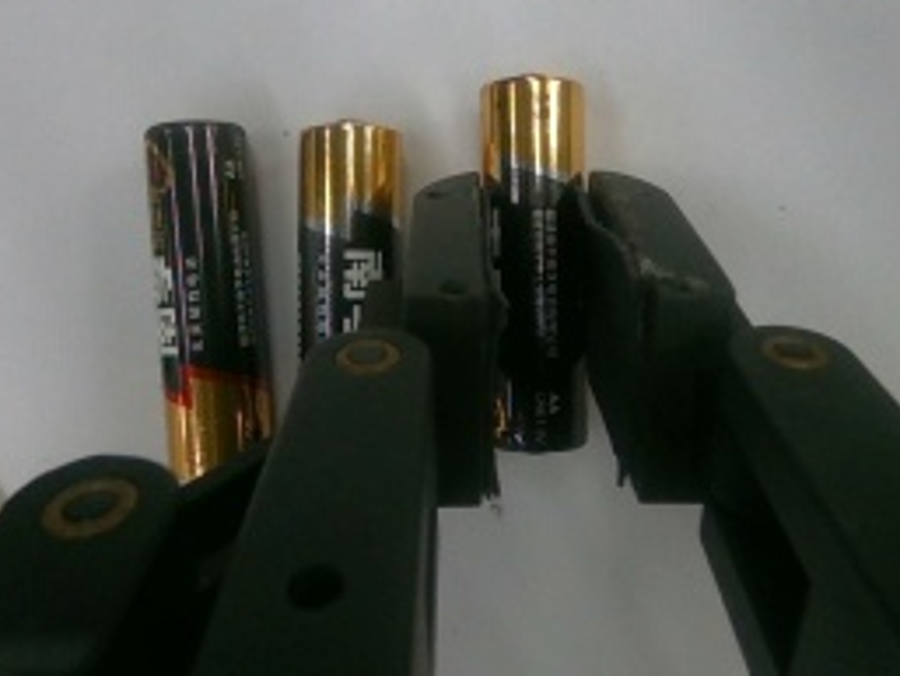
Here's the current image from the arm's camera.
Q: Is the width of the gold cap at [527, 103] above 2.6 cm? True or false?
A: False.
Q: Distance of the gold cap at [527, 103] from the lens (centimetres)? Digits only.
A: 9.2
